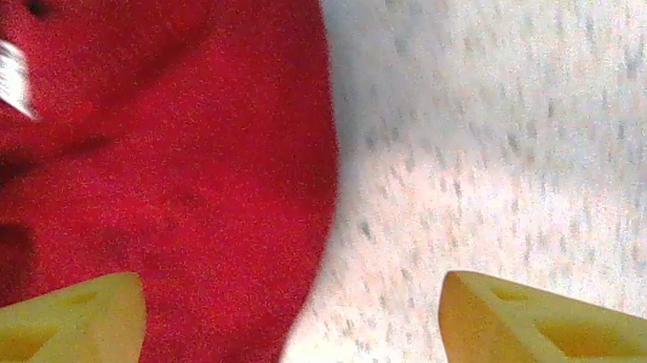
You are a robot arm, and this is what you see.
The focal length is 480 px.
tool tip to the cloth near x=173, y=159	0.084 meters
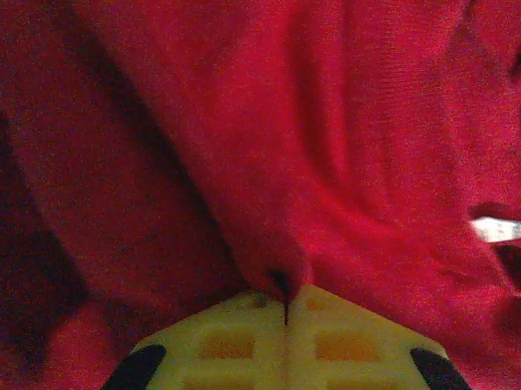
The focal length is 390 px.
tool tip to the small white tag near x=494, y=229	0.070 meters
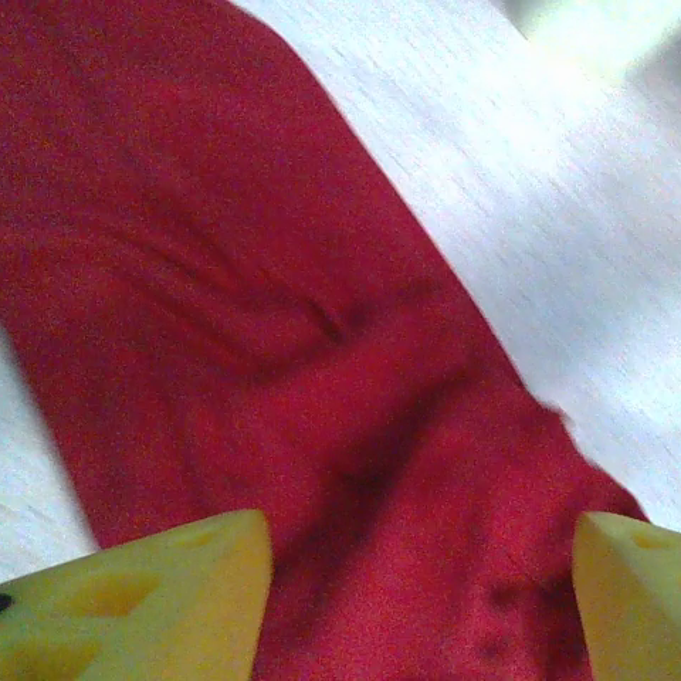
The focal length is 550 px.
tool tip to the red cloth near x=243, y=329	0.182 meters
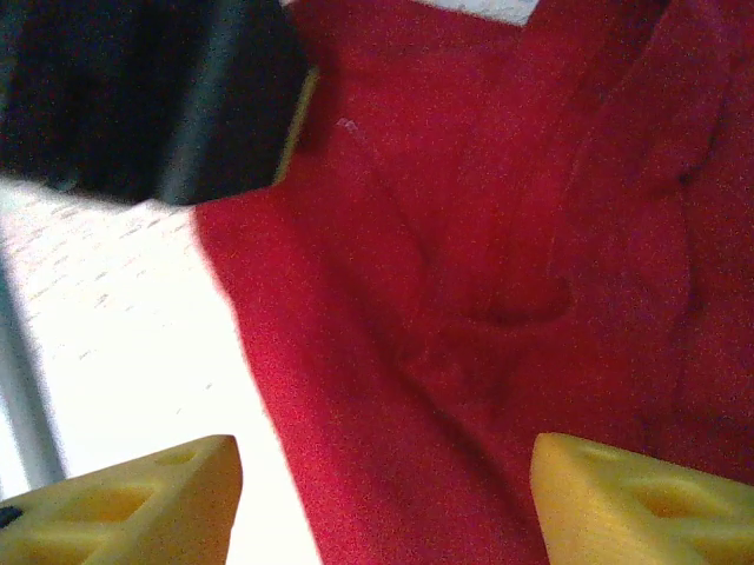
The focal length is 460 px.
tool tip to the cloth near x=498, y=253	0.076 meters
